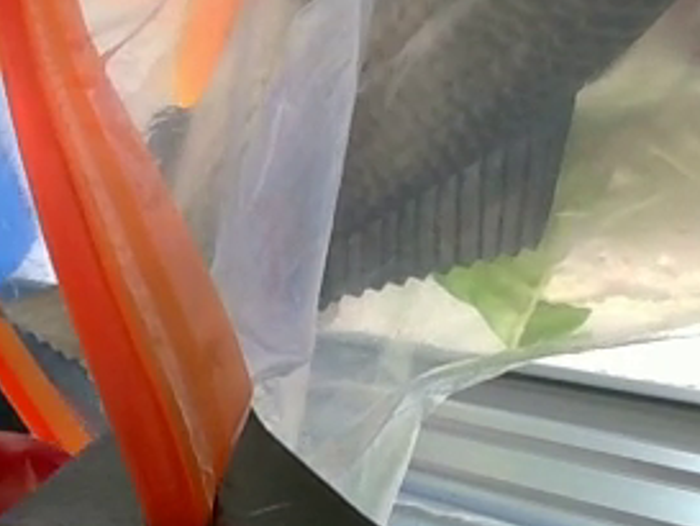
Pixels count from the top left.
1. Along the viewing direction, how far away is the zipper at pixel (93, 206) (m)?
0.110 m
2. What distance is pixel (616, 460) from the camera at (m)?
0.430 m
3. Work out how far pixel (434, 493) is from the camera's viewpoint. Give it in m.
0.502 m
